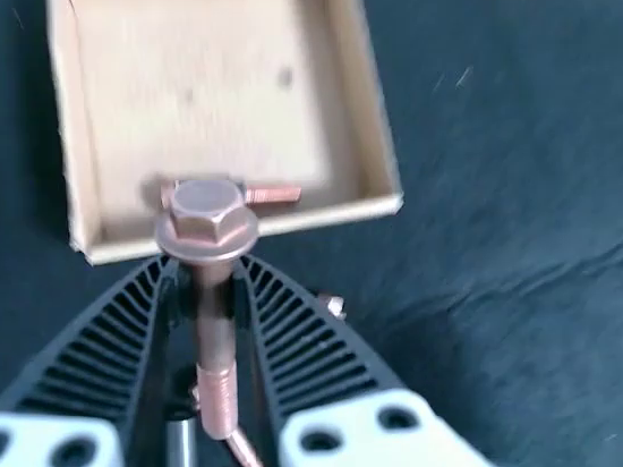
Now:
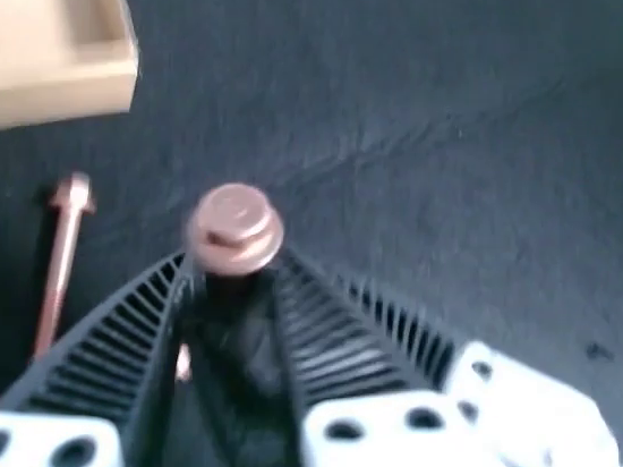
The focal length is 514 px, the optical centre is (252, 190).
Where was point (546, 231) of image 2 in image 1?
out of view
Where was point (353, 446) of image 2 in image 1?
on the gripper
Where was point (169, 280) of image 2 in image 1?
on the gripper
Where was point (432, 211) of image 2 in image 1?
out of view
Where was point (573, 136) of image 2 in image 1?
out of view
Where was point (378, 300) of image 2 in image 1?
on the gripper
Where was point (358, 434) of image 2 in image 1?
on the gripper
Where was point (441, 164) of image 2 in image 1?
out of view
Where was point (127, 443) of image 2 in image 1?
on the gripper
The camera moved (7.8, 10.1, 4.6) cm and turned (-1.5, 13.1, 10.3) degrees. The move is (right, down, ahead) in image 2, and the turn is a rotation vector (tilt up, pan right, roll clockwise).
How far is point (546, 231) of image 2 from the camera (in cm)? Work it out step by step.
In image 1: out of view, so can't triangulate
Depth ≈ 30.1 cm
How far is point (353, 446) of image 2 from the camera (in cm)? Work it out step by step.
In image 1: it moves with the camera, so can't triangulate
Depth ≈ 7.0 cm
